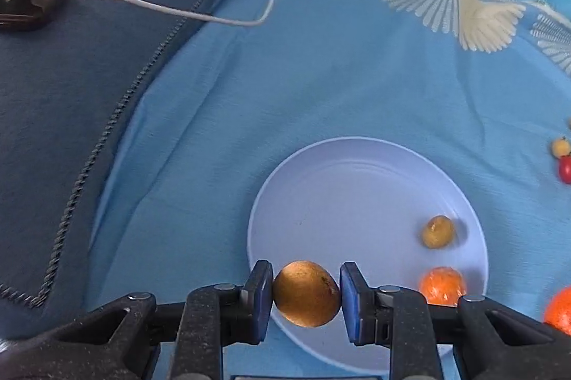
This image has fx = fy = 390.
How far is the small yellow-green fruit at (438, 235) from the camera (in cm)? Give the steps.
Physical size ≈ 2.8 cm
Edge pixels: (438, 215), (438, 249)
Size in the image = 249 − 215 = 34 px
Distance from the camera = focal length × physical size / size in the image = 390 × 2.8 / 34 = 32.1 cm
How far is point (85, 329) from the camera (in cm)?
7.6
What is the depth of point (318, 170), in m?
0.323
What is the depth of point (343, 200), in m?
0.320
